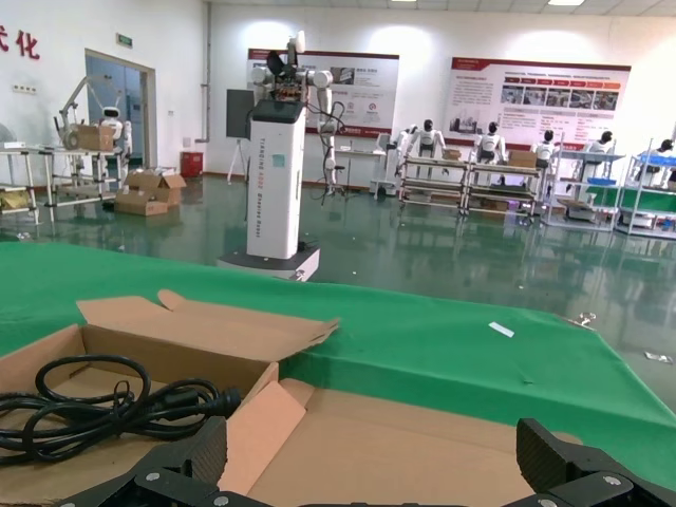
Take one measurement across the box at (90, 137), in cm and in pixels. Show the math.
Physical size ≈ 37.2 cm
Endpoints: (79, 137), (112, 139)
Apparent size = √((112 - 79)² + (139 - 137)²) = 33 px
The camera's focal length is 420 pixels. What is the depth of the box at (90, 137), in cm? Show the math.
Depth = focal length × physical size / apparent size = 420 × 37.2 / 33 = 473.5 cm
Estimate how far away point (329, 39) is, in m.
6.267
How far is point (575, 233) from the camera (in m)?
5.229
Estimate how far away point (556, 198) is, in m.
5.651
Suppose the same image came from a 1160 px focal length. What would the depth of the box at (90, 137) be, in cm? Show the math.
Depth = focal length × physical size / apparent size = 1160 × 37.2 / 33 = 1307.6 cm
